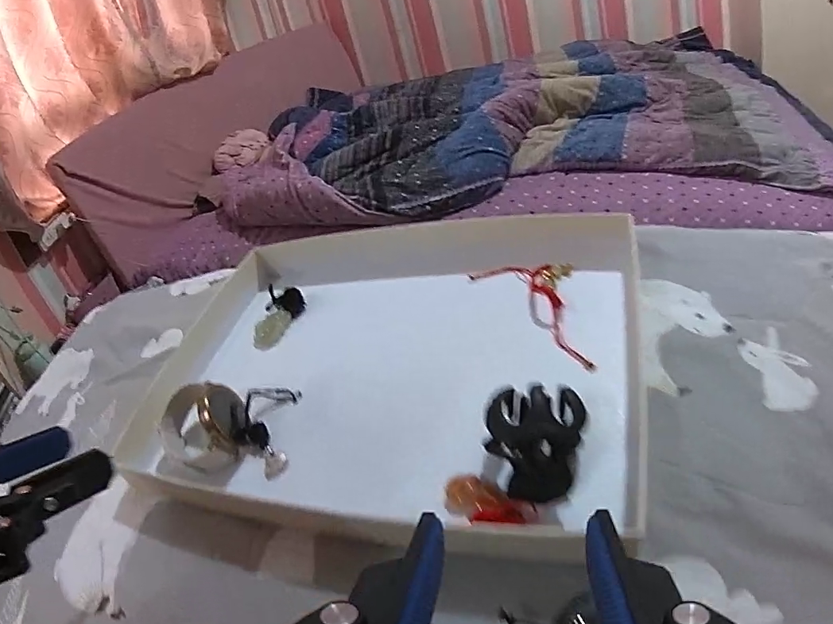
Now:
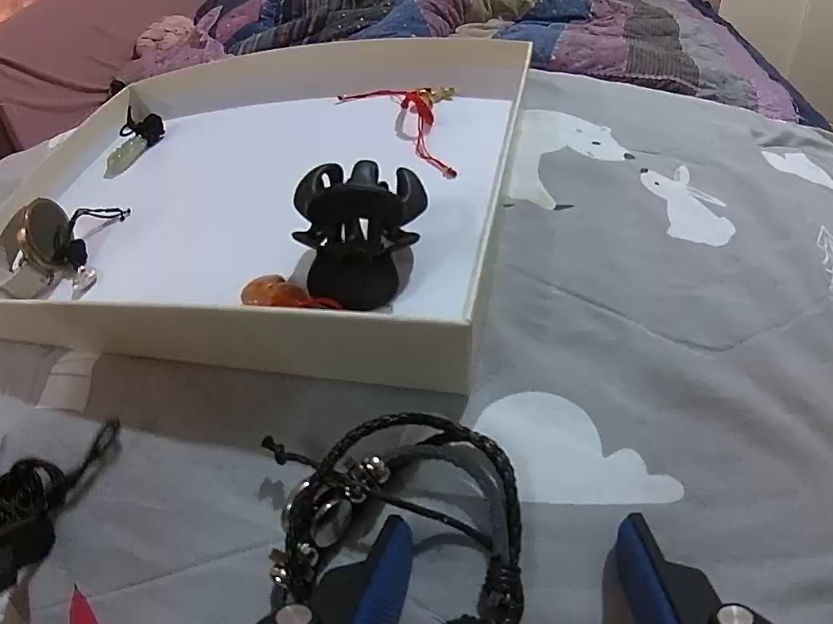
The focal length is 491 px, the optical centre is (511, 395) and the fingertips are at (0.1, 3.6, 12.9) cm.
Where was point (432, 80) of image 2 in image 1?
[550, 256]
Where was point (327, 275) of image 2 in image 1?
[522, 485]
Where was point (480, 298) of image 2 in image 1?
[647, 509]
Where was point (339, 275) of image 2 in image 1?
[531, 483]
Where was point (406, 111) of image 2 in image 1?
[535, 294]
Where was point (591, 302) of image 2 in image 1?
[715, 481]
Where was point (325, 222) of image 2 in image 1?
[517, 447]
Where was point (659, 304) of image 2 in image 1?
[764, 474]
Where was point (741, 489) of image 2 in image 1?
[826, 609]
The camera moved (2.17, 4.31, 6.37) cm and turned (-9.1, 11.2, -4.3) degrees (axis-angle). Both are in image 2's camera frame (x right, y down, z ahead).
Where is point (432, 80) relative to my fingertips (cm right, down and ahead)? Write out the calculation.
Same point in image 1: (550, 256)
Lens distortion: too large to triangulate
Depth ~ 25.5 cm
Right of the camera ~ -4.9 cm
Down from the camera ~ -19.5 cm
Offset = (right, down, depth) - fingertips = (-4.9, -19.5, 25.5) - (0.1, 3.6, 12.9) = (-5.0, -23.1, 12.6) cm
If I closed now, would that point be between the fingertips? no
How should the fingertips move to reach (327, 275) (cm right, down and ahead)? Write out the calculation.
Same point in image 1: (522, 485)
Lens distortion: small
Without the rotation = (522, 485) rotated by (9.1, -11.2, 4.3) degrees = (422, 404)
Shift in y = 404 - 275 = 129 px
Pixels from centre = 404 - 395 = 9 px
Depth = (focal length * move down - pixels from centre * move ahead) / shift = (491 * 4.31 - 9 * 6.37) / 129 = (2116.21 - 57.33) / 129 = 2058.88 / 129 = 16.0 cm
Right of the camera ~ -6.4 cm
Down from the camera ~ -4.2 cm
Offset = (right, down, depth) - fingertips = (-6.4, -4.2, 16.0) - (0.1, 3.6, 12.9) = (-6.5, -7.8, 3.1) cm
If I closed now, would that point be between the fingertips? no
